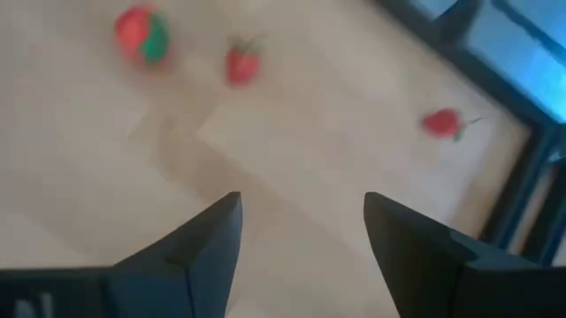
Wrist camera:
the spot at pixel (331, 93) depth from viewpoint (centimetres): 30.0
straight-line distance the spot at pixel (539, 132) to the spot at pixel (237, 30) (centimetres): 36.4
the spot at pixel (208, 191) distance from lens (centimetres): 26.8
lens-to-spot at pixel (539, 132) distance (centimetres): 33.6
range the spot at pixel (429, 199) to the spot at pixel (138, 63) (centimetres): 32.0
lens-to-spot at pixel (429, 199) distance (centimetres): 30.3
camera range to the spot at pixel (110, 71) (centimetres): 26.5
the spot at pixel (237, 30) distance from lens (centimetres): 29.1
